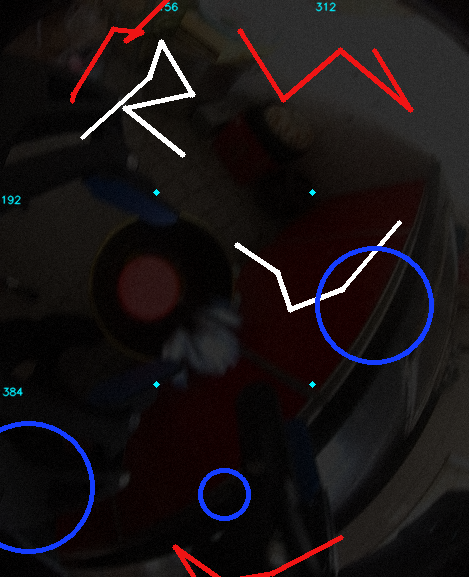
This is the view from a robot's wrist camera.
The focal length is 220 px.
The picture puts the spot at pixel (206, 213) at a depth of 34.1 inches.
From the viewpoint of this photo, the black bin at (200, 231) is 14.5 inches away.
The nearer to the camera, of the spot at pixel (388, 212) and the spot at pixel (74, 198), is the spot at pixel (388, 212).
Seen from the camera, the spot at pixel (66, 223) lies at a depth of 24.1 inches.
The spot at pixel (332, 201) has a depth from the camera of 32.0 inches.
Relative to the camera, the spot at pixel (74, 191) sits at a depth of 23.9 inches.
